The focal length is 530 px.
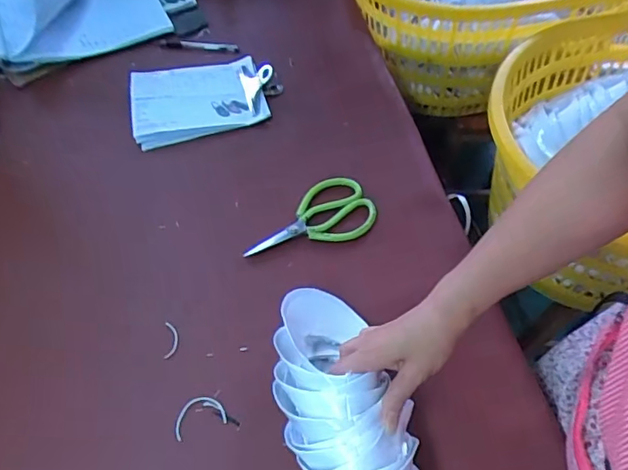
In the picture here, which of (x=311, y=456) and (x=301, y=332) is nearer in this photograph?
(x=311, y=456)

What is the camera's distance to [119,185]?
81.3 cm

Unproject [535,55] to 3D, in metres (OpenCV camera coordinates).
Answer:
(0.354, -0.287, 0.841)

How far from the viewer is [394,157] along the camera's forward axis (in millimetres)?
800

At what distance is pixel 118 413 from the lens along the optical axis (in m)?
0.624

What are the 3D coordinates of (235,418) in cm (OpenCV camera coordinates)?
(-9.0, 21.1, 60.1)

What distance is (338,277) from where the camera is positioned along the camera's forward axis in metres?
0.701

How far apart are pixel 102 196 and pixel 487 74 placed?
2.364ft

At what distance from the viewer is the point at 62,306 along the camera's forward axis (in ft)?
2.228

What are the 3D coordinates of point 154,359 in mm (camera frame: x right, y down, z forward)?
(-196, 154, 648)

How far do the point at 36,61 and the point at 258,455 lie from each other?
82.5cm

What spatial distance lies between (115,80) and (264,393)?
687mm

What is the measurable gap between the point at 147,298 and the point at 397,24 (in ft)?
2.038

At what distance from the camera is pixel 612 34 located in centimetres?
87.8

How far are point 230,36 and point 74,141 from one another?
1.176 feet

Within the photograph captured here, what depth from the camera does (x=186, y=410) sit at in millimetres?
610

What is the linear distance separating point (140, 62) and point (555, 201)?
2.796 ft

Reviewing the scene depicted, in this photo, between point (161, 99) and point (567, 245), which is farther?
point (161, 99)

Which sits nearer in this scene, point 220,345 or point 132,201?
point 220,345

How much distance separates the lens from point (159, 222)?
2.484ft

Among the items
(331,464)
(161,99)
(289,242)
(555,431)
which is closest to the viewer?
(331,464)

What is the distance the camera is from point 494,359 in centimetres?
59.4

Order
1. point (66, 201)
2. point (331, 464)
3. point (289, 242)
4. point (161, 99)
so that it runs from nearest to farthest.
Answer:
1. point (331, 464)
2. point (289, 242)
3. point (66, 201)
4. point (161, 99)
